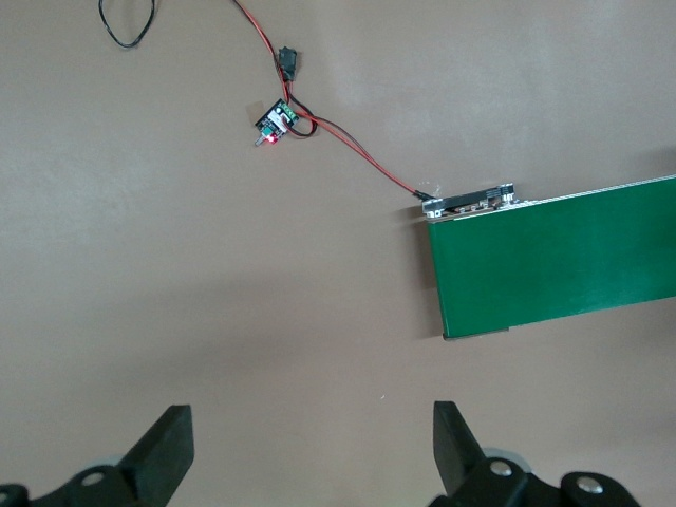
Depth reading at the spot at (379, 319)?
approximately 58.8 cm
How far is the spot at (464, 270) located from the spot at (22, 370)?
approximately 65.1 cm
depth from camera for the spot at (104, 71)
approximately 52.9 cm
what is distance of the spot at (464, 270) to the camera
approximately 50.5 cm
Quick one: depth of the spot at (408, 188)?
approximately 55.5 cm
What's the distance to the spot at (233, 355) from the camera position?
approximately 59.8 cm
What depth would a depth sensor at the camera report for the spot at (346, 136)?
approximately 54.4 cm
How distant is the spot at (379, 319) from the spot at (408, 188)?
approximately 18.9 cm
